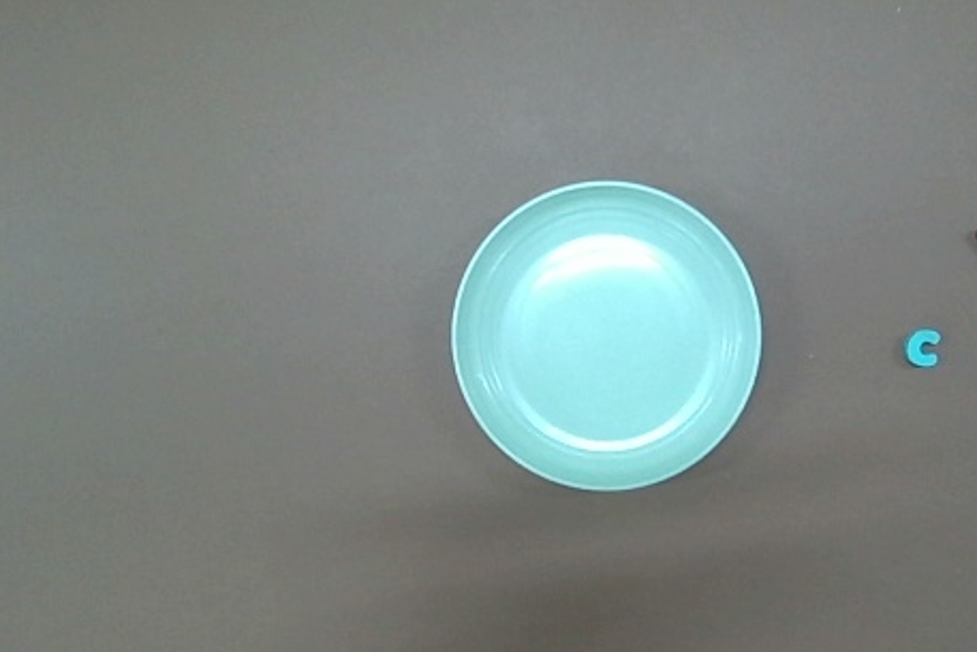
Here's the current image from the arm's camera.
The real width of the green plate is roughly 19.8 centimeters.
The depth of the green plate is 54.9 centimeters.
